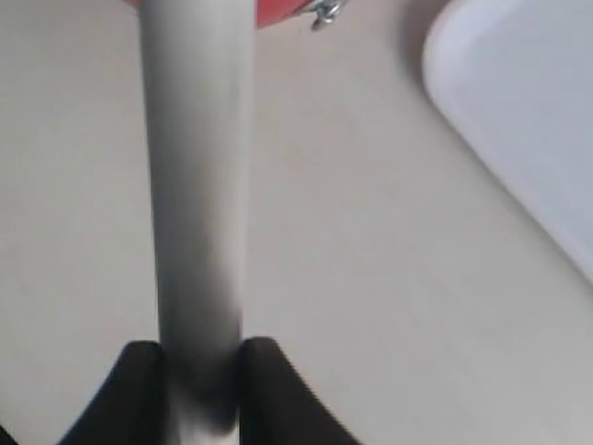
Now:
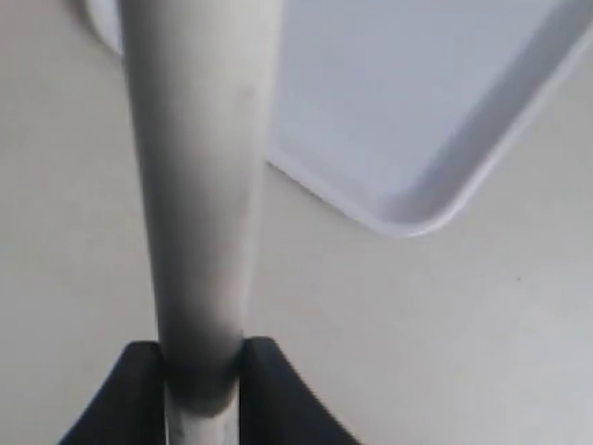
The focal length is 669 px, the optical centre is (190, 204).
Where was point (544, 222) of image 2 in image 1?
out of view
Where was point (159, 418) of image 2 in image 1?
on the gripper
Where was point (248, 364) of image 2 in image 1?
on the gripper
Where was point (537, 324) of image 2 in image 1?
out of view
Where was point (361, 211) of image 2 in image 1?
out of view
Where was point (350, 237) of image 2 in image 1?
out of view
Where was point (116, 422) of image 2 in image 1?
on the gripper
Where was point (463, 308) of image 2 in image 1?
out of view
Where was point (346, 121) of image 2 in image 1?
out of view
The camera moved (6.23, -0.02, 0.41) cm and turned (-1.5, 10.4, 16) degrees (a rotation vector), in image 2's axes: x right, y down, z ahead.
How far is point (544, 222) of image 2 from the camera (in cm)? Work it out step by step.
In image 1: out of view, so can't triangulate
Estimated depth ≈ 31.6 cm
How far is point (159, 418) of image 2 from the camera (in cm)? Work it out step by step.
In image 1: it moves with the camera, so can't triangulate
Estimated depth ≈ 10.2 cm
